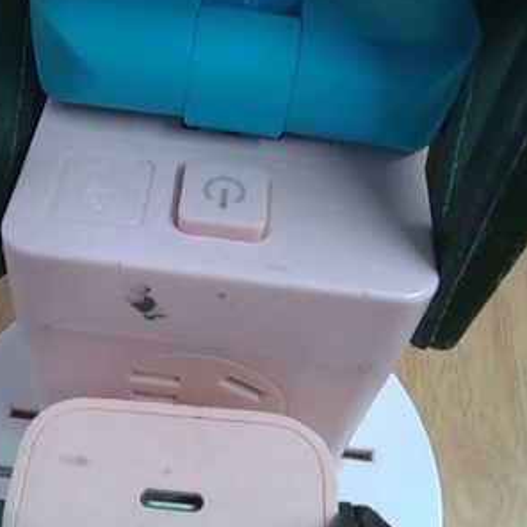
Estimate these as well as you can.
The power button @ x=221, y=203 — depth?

Close to 93 millimeters.

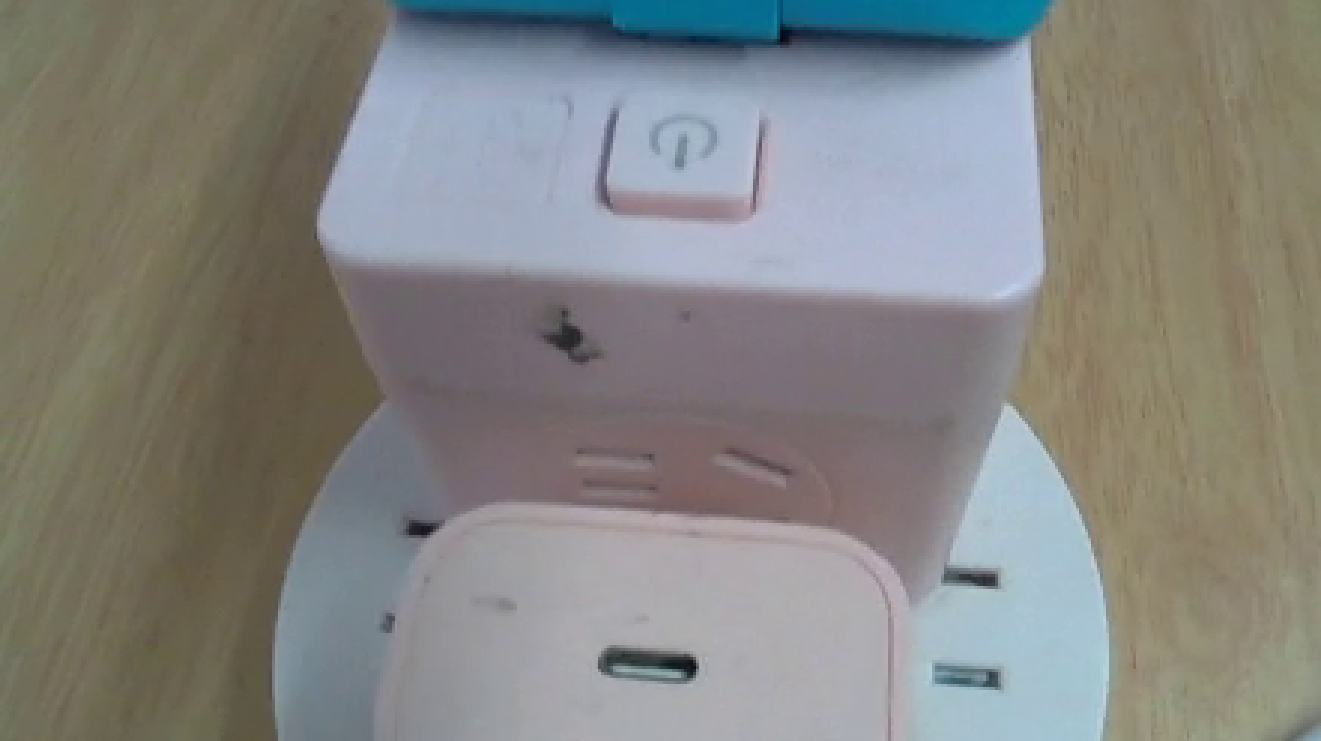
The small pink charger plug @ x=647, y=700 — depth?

Close to 93 millimeters.

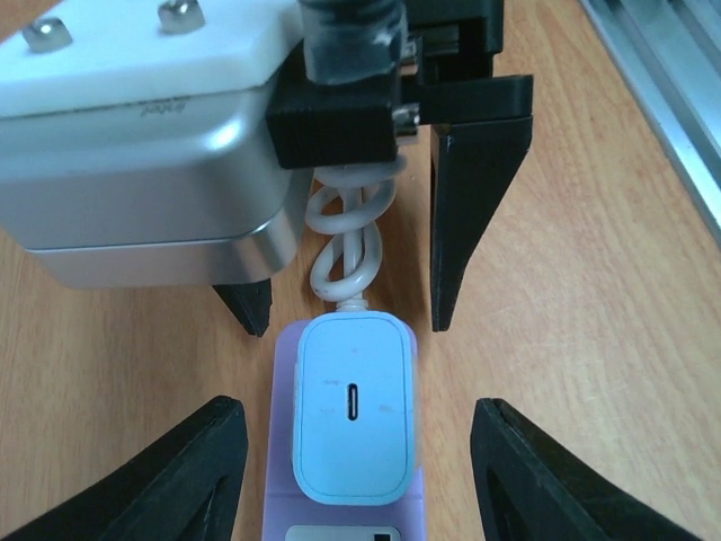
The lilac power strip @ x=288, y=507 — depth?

Close to 132 millimeters.

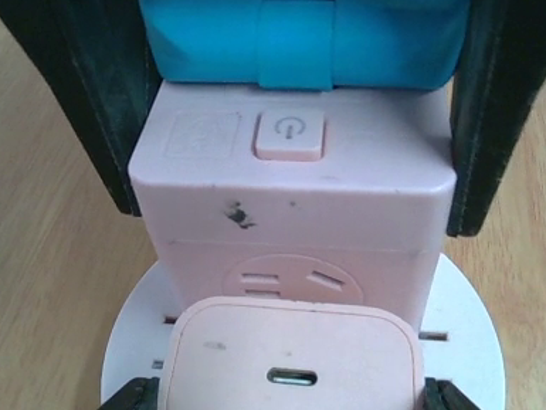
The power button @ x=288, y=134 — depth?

Close to 101 millimeters.

